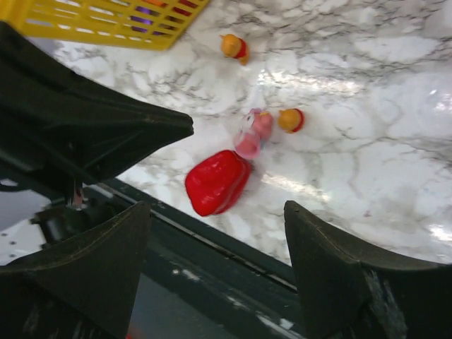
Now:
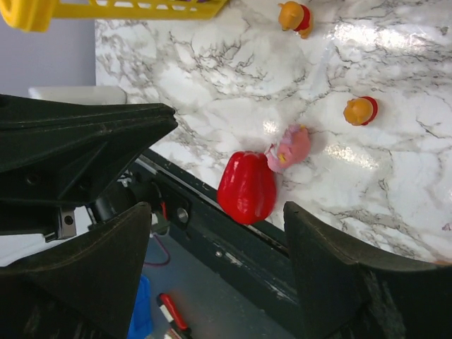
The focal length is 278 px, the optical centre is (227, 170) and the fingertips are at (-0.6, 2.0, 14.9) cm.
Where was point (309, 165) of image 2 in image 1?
[255, 173]
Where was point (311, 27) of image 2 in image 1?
[247, 55]
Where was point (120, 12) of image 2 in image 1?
[81, 37]
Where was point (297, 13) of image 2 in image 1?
[236, 43]
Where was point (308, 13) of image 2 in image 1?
[244, 45]
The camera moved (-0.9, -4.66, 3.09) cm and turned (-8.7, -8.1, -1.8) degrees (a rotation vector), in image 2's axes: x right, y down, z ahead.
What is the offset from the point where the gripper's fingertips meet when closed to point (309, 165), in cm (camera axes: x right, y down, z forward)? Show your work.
Match in image 1: (255, 173)
Lens distortion: small
Corrected for the turn = (255, 173) rotated by (8.7, 8.1, 1.8) degrees = (297, 132)
Parallax in y = 132 − 165 = -33 px
Pixels from centre = 132 − 170 = -38 px
Depth = (focal length × move down − pixels from centre × move ahead) ÷ parallax = (278 × (-4.66) − (-38) × 3.09) ÷ (-33) = (-1295.48 − (-117.42)) ÷ (-33) = -1178.06 ÷ (-33) = 35.7 cm
Right of the camera = (x − centre x) × depth ÷ focal length = (309 − 227) × 35.7 ÷ 278 = 10.5 cm
Down from the camera = (y − centre y) × depth ÷ focal length = (165 − 170) × 35.7 ÷ 278 = -0.6 cm
Offset = (right, down, depth) − fingertips = (10.5, -0.6, 35.7) − (-0.6, 2.0, 14.9) = (11.1, -2.6, 20.8) cm
Between the fingers? no
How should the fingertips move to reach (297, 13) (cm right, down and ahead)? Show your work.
Match in image 1: (236, 43)
Lens distortion: small
Corrected for the turn = (236, 43) rotated by (8.7, 8.1, 1.8) degrees = (284, -14)
Parallax in y = -14 − 13 = -27 px
Pixels from centre = -14 − 170 = -184 px
Depth = (focal length × move down − pixels from centre × move ahead) ÷ parallax = (278 × (-4.66) − (-184) × 3.09) ÷ (-27) = (-1295.48 − (-568.56)) ÷ (-27) = -726.92 ÷ (-27) = 26.9 cm
Right of the camera ≈ 6.8 cm
Down from the camera ≈ -15.4 cm
Offset = (right, down, depth) − fingertips = (6.8, -15.4, 26.9) − (-0.6, 2.0, 14.9) = (7.4, -17.4, 12.0) cm
Between the fingers? no
